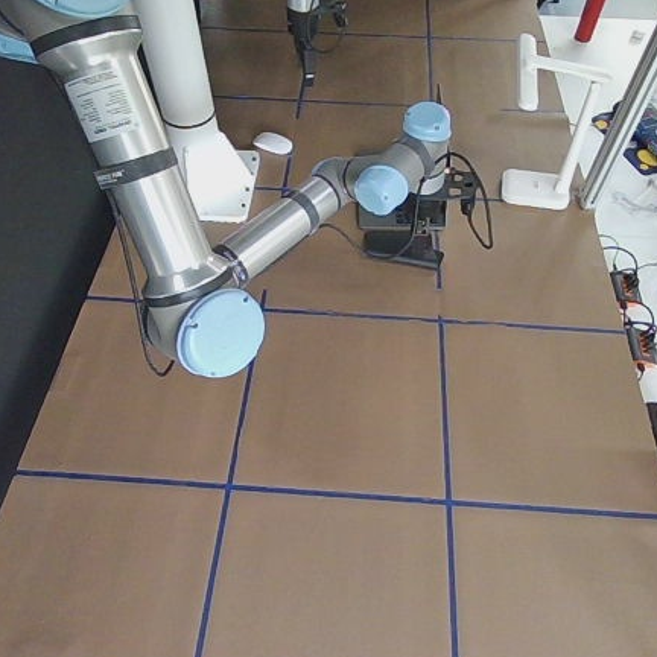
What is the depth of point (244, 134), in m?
1.614
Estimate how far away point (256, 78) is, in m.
1.779
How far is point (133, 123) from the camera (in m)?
0.609
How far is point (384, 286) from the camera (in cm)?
129.5
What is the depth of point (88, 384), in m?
1.144
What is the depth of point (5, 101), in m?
1.043
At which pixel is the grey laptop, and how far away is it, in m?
(423, 209), 1.043 m
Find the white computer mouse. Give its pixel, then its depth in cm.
(272, 142), 156.7 cm
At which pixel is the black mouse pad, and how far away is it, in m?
(420, 250), 1.099 m
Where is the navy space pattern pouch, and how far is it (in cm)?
(654, 143), 172.6 cm
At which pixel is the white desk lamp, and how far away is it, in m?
(516, 186), 1.455 m
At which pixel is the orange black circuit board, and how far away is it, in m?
(625, 283), 1.383 m
